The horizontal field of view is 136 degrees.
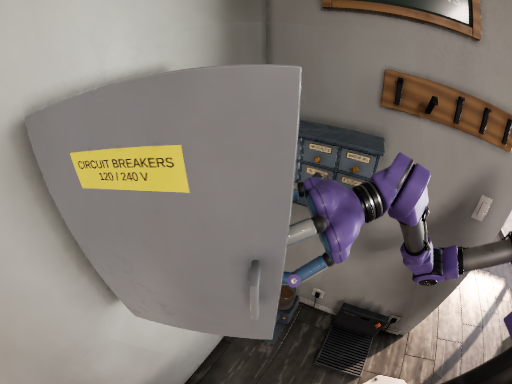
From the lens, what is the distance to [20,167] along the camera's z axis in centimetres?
21.5

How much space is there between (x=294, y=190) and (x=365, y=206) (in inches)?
4.23

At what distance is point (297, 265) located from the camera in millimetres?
1313

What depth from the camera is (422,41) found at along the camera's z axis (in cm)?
45.1

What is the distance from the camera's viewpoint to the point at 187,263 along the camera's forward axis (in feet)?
0.892

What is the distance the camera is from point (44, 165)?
8.04 inches

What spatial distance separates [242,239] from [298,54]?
2.579ft

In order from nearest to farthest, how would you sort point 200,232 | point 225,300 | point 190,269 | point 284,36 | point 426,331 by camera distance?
point 200,232 < point 190,269 < point 225,300 < point 284,36 < point 426,331

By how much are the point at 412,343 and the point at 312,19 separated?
6.765ft

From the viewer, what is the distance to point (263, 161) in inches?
7.19

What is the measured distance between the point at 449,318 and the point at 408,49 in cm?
203.1

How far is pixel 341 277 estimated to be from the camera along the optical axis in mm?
1164

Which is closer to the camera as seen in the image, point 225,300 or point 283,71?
point 283,71

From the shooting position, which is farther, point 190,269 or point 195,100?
point 190,269

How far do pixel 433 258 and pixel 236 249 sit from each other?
21.99 inches

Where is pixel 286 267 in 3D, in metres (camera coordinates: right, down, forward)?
(0.204, 0.506, 1.380)

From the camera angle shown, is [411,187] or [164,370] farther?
[164,370]

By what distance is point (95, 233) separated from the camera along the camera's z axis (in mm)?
265

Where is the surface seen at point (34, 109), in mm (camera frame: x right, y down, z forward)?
(-384, -143, 213)

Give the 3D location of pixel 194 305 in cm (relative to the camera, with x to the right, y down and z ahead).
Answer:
(-11.2, 20.6, 34.5)

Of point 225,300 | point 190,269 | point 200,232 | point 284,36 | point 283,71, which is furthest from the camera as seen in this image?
point 284,36

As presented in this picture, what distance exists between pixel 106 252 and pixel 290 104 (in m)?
0.347

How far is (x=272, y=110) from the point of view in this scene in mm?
158
